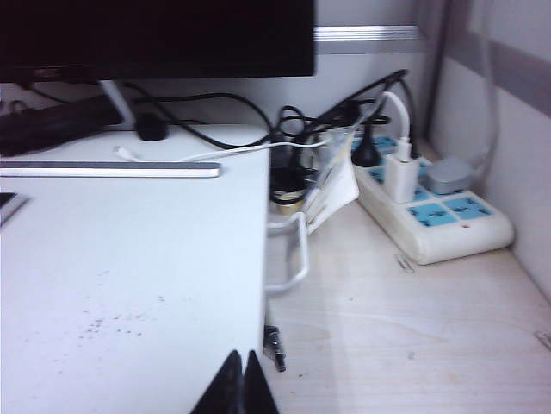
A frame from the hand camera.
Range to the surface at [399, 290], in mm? 335
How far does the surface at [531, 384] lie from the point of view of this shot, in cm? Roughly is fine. 26
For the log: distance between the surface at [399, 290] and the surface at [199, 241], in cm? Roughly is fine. 17
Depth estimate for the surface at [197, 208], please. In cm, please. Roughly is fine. 34
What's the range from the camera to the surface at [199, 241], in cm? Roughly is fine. 30
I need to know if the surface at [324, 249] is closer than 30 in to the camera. yes
